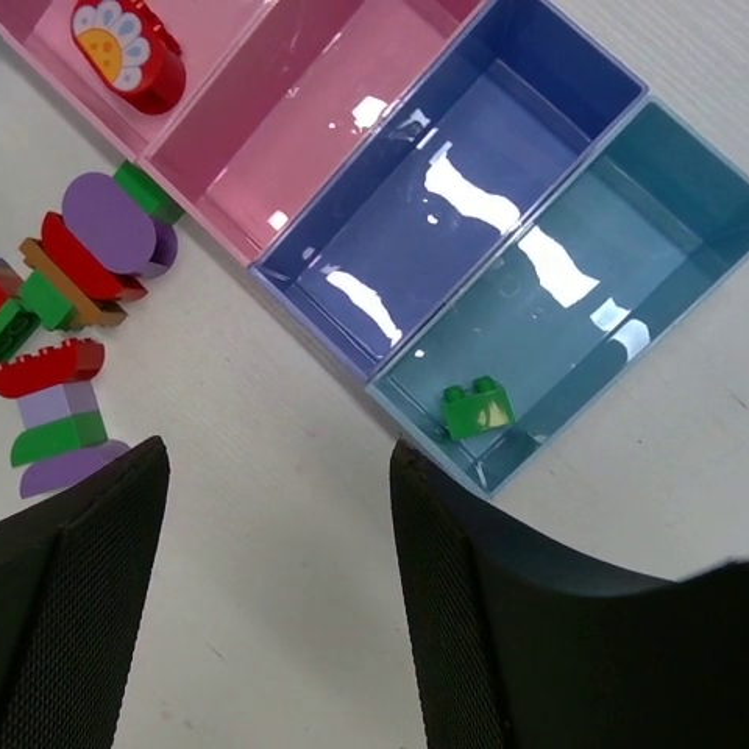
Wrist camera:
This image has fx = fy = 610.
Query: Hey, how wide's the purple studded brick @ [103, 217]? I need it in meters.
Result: 0.037 m
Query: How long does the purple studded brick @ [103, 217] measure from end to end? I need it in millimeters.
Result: 64 mm
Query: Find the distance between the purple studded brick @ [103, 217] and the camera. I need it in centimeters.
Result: 33.6 cm
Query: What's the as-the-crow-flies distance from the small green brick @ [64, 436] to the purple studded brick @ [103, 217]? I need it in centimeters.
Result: 12.6 cm
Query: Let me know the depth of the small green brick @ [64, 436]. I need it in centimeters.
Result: 35.1 cm
